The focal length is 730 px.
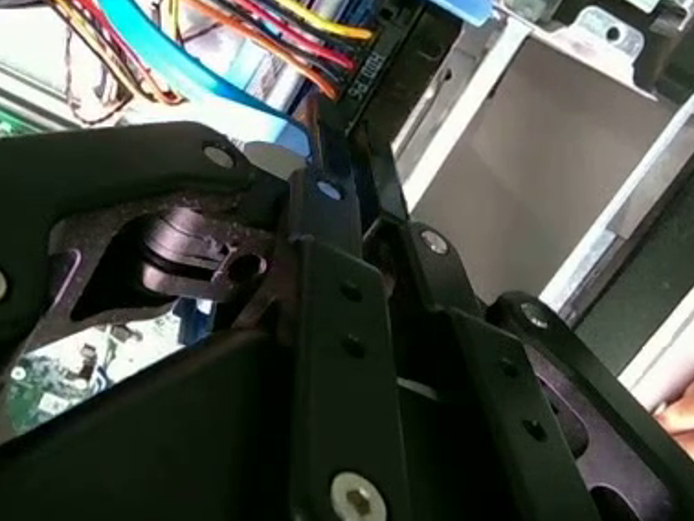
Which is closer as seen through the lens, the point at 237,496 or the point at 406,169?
the point at 237,496

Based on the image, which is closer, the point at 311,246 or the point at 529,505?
the point at 529,505

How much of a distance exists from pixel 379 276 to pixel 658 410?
1.245ft

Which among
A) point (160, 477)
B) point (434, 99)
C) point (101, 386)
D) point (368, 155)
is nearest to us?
point (160, 477)

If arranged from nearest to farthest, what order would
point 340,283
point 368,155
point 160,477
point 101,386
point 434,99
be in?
point 160,477, point 340,283, point 368,155, point 434,99, point 101,386

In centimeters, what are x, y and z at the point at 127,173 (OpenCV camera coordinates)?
(-3.0, -1.2, 9.5)

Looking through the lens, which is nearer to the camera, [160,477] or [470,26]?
[160,477]

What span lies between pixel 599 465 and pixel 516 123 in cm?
19.2

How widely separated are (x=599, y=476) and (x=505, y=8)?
0.10m

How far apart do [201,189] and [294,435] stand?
0.04 metres

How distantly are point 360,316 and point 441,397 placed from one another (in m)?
0.02

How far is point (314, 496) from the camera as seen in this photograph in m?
0.07

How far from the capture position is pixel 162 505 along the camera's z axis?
6.6cm

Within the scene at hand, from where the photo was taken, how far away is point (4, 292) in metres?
0.07

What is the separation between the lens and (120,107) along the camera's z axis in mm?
297

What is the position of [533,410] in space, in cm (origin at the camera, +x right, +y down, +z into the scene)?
(2.3, 1.8, 9.4)

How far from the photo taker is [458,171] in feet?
1.04

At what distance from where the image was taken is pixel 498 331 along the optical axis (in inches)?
4.24

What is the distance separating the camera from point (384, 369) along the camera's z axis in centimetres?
8.7

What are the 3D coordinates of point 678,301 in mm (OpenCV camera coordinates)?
(78, 9, 180)

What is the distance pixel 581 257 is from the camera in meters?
0.18

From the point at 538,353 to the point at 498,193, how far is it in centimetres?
16.1

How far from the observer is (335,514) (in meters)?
0.07
